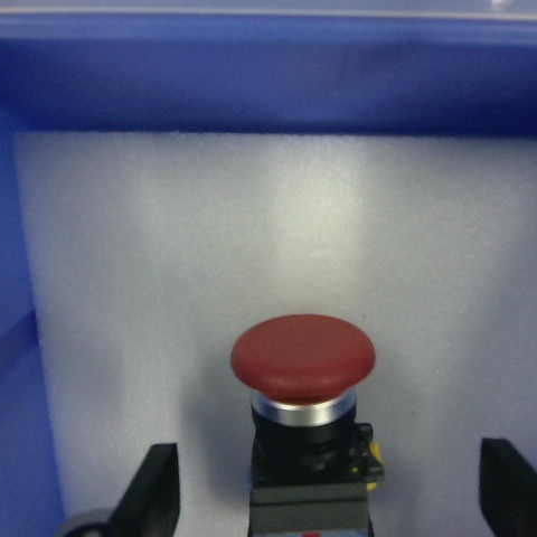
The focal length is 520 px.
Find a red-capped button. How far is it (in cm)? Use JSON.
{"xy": [298, 358], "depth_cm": 13.6}
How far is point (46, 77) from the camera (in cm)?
12.0
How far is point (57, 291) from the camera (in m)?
0.15
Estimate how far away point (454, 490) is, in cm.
17.8
